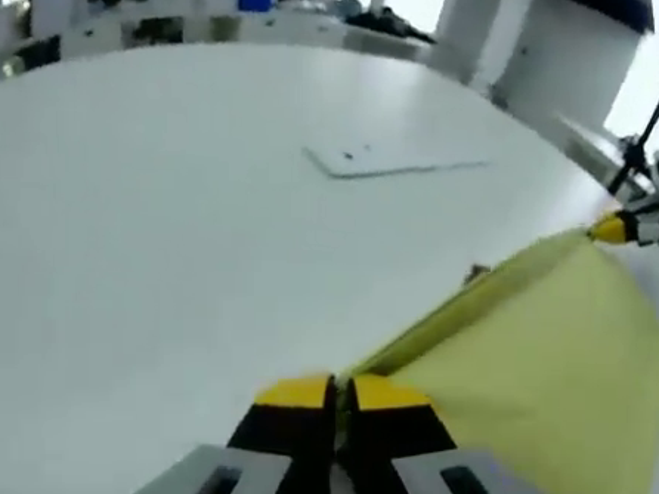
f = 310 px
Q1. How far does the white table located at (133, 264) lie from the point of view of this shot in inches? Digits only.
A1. 5.7

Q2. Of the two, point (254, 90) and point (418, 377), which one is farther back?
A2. point (254, 90)

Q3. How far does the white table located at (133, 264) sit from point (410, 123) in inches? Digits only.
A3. 14.8

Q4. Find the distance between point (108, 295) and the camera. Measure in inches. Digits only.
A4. 5.1

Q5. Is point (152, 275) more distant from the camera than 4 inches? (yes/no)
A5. yes

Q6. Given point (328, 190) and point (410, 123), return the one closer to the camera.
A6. point (328, 190)

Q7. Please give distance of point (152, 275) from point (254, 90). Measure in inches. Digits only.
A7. 12.1

